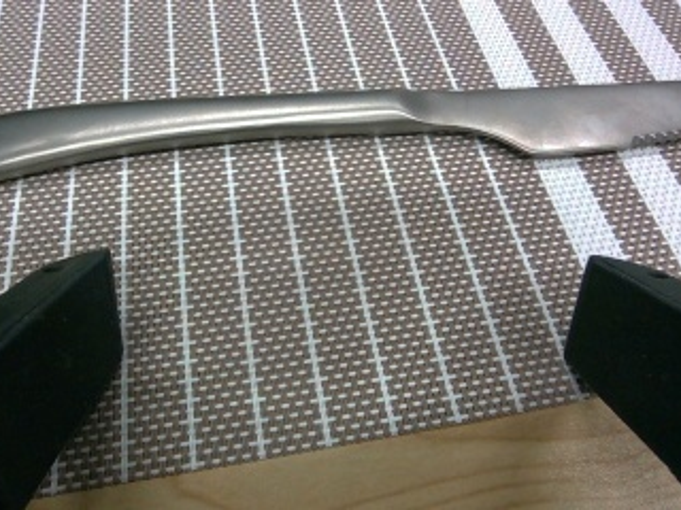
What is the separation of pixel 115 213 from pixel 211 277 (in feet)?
0.095

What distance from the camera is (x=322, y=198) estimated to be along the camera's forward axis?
0.111 meters

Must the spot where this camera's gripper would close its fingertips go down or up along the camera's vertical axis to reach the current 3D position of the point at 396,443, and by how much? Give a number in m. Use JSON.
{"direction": "down", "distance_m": 0.028}

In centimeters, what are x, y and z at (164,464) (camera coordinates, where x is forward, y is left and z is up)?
(8.3, 3.3, -3.9)

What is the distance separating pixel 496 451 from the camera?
90 mm

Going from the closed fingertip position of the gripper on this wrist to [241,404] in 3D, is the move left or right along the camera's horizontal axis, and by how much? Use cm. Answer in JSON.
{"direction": "left", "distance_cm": 1.9}

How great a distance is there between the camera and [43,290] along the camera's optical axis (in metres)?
0.065

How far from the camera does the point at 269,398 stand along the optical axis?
9.0 centimetres

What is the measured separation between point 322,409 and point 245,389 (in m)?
0.016

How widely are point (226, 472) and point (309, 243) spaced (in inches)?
1.98

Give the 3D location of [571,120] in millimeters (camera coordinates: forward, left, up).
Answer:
(122, -58, 34)

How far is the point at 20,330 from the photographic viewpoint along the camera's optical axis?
5.7 centimetres

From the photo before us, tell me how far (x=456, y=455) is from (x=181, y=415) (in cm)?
5.3

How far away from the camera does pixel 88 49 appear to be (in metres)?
0.126

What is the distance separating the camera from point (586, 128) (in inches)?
4.80

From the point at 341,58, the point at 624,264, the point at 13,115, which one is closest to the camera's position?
the point at 624,264

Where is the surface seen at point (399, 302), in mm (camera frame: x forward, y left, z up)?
(101, -12, -10)

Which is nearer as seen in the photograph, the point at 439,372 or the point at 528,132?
the point at 439,372

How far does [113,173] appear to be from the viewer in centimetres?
10.9

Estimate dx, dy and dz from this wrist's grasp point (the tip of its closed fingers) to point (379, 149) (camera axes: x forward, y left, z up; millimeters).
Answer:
(5, -10, 34)

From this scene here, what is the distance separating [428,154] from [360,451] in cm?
7.3

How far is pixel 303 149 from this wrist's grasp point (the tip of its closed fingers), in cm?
3.6

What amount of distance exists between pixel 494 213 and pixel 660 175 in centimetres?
4.6

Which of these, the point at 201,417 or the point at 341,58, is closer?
the point at 201,417

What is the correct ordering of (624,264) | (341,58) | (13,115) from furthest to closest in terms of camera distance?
(341,58), (13,115), (624,264)

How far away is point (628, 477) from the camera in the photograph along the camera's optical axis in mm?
91
